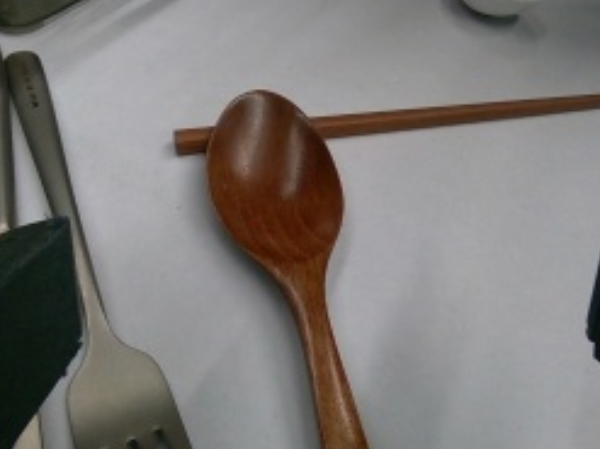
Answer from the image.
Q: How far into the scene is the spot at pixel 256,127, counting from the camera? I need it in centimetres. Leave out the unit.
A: 17.3
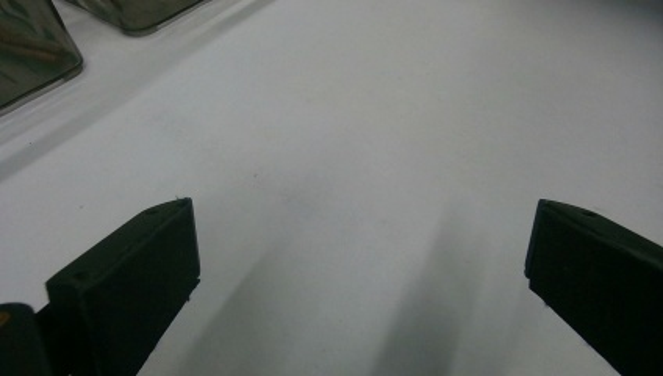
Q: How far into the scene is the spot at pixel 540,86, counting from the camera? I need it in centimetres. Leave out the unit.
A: 19.5
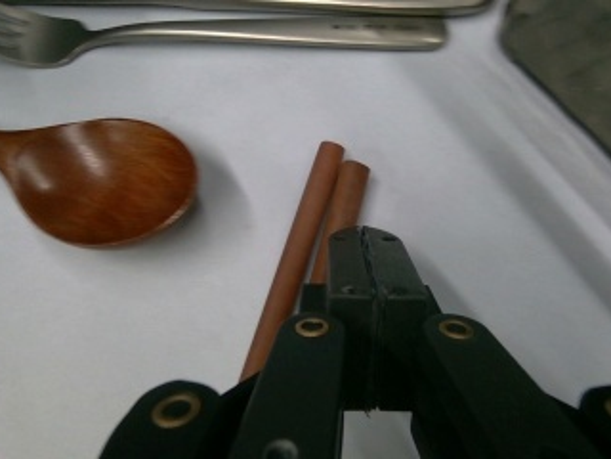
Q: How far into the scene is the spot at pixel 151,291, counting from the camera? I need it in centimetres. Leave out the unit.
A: 12.0
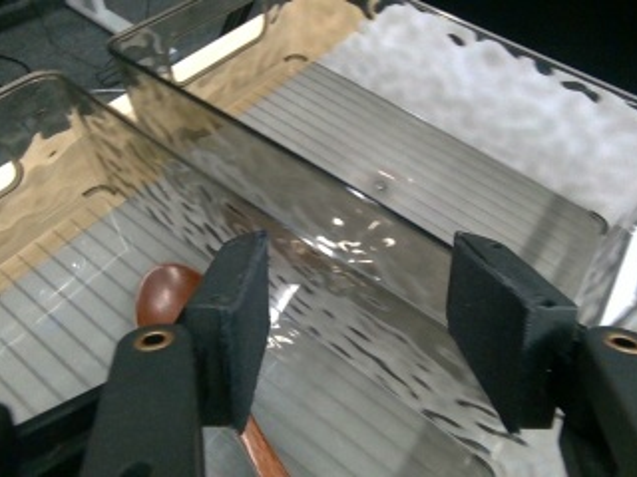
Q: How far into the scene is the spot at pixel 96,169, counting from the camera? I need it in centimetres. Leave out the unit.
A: 23.6
